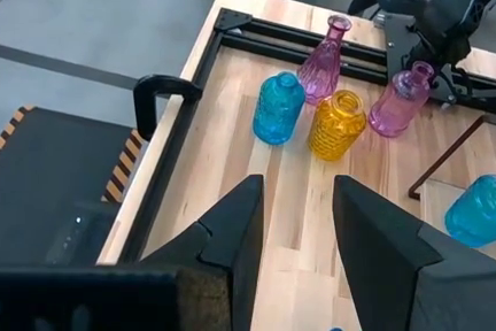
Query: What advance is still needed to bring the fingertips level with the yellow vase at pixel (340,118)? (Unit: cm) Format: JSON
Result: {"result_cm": 37.0}
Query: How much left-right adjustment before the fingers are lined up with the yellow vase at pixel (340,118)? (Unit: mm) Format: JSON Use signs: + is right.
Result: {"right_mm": 81}
